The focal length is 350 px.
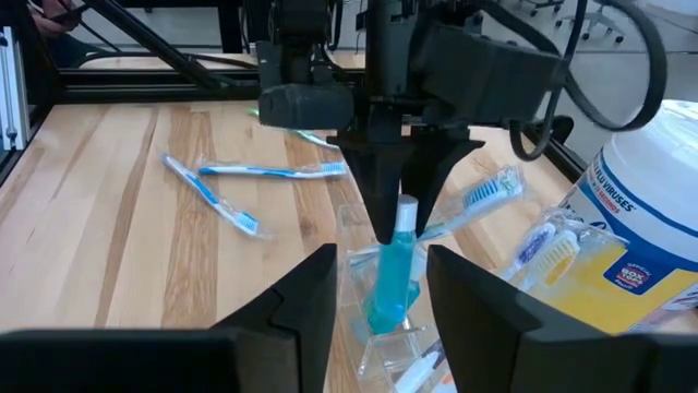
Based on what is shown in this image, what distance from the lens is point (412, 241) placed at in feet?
0.786

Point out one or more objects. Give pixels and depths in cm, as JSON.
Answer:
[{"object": "big jar", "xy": [645, 235], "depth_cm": 21.0}]

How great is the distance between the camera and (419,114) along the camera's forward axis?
20.3 centimetres

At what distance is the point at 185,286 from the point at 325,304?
29.6 centimetres

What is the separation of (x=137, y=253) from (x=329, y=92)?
288 millimetres

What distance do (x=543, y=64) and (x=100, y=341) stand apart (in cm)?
18.7

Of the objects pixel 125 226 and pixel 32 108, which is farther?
pixel 32 108

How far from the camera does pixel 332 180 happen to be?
0.460 metres

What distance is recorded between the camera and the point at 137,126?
49.5 cm

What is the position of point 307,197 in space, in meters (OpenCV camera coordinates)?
(-0.051, -0.002, 0.434)

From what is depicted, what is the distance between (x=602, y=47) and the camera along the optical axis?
3.669 meters

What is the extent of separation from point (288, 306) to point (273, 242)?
32.0cm

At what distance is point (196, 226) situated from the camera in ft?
1.253

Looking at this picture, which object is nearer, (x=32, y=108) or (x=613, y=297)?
(x=613, y=297)

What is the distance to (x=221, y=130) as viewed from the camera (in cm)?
51.1

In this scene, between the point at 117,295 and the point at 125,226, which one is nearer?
the point at 117,295

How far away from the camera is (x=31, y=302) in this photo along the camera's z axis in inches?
11.95

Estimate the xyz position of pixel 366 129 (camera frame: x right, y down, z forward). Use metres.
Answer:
(0.010, -0.038, 0.194)
